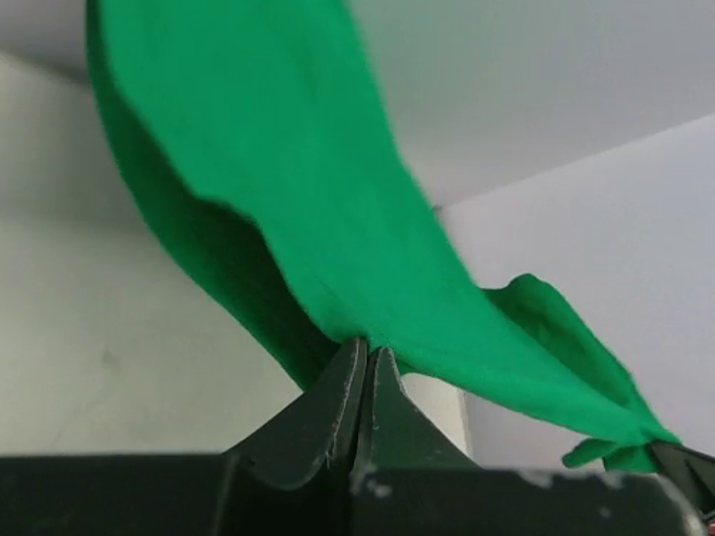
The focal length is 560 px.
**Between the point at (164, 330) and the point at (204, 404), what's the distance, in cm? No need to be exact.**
8 cm

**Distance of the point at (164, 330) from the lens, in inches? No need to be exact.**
21 in

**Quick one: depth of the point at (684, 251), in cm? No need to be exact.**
82 cm

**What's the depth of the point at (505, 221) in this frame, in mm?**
1009 mm

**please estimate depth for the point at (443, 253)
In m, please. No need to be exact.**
0.28 m

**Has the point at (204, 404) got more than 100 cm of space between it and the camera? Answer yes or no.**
No

